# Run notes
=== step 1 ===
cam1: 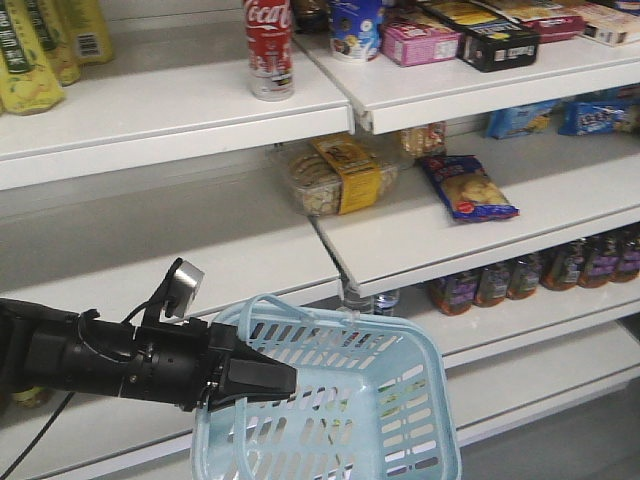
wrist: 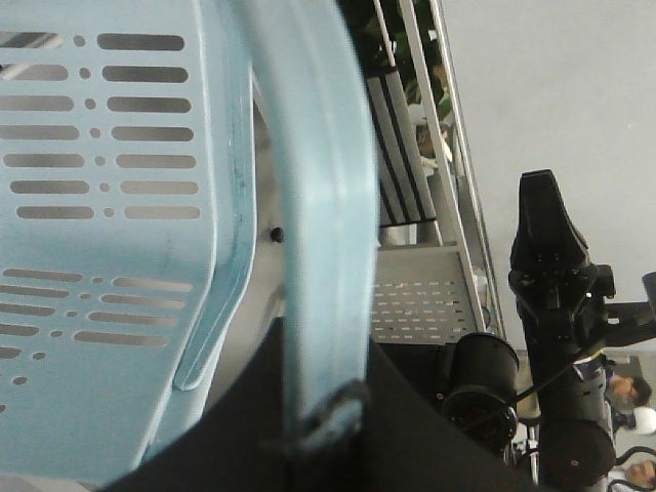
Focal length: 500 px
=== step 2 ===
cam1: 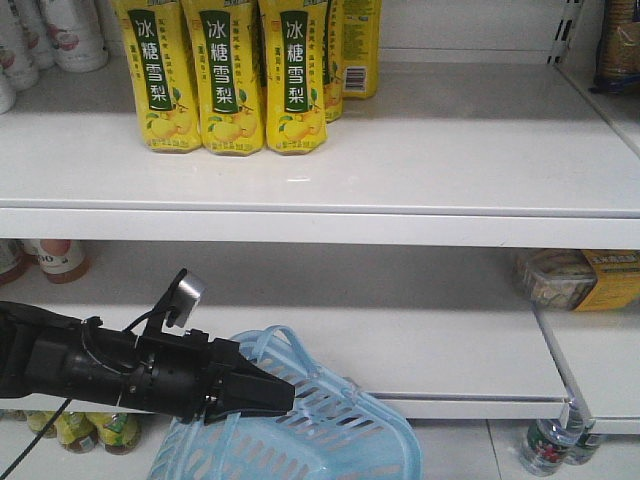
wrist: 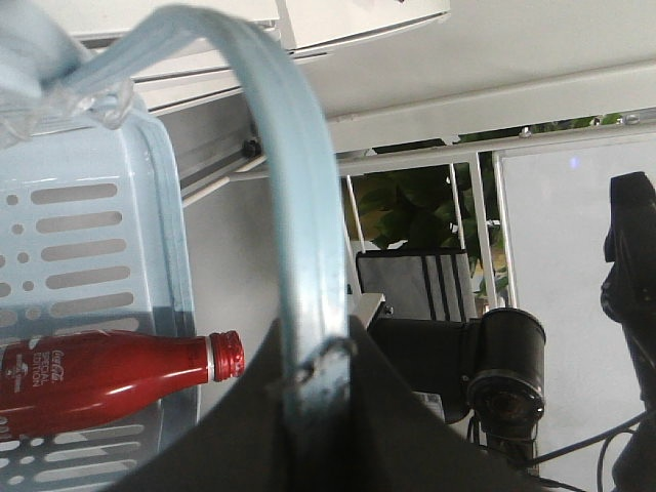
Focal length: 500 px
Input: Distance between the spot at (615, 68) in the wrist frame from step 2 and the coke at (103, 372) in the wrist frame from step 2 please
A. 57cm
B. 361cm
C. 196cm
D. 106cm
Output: D.
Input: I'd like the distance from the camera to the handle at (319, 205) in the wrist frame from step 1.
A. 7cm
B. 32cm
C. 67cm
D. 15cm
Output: A.
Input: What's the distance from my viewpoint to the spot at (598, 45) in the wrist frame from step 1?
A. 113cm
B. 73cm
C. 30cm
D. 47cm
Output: B.
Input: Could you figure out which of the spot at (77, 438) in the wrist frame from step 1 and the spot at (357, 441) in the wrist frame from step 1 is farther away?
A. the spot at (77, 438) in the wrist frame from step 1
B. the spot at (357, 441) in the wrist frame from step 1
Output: A.
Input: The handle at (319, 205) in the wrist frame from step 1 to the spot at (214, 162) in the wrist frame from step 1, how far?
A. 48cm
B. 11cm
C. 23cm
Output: C.
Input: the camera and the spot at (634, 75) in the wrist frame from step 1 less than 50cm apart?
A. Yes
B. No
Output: B.
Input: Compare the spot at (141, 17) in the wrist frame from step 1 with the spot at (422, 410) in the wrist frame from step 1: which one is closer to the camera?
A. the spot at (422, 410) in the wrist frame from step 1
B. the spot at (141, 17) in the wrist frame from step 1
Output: A.
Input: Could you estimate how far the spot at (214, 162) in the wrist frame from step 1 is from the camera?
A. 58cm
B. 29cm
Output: B.
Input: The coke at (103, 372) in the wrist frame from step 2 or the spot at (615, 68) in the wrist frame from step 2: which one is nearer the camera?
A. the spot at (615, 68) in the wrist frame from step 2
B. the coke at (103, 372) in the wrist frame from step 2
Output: B.
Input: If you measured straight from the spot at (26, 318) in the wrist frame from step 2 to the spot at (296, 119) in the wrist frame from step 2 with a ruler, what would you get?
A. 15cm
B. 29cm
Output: B.
